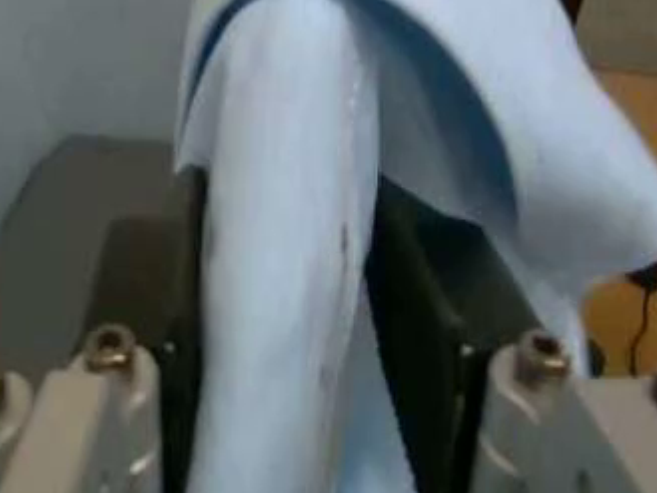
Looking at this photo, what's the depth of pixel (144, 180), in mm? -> 749
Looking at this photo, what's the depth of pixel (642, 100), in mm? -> 1473
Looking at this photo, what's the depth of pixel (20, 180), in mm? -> 743
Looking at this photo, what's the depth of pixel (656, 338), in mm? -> 1154
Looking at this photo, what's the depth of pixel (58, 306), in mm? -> 659
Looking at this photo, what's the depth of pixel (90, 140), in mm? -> 781
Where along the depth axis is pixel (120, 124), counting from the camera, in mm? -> 764
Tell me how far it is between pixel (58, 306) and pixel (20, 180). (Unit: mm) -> 163
